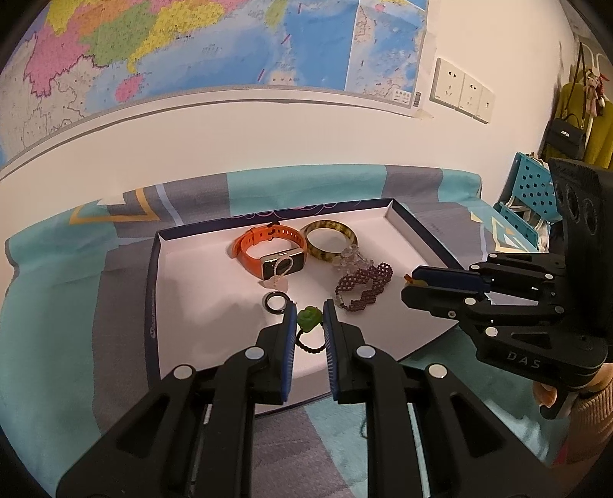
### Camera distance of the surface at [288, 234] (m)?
0.257 meters

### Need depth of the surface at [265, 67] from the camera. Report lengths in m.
0.216 meters

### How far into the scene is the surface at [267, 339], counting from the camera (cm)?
9.2 centimeters

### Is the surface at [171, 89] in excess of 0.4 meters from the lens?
no

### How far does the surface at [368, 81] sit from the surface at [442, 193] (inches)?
12.3 inches

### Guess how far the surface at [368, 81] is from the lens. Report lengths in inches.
10.6 inches

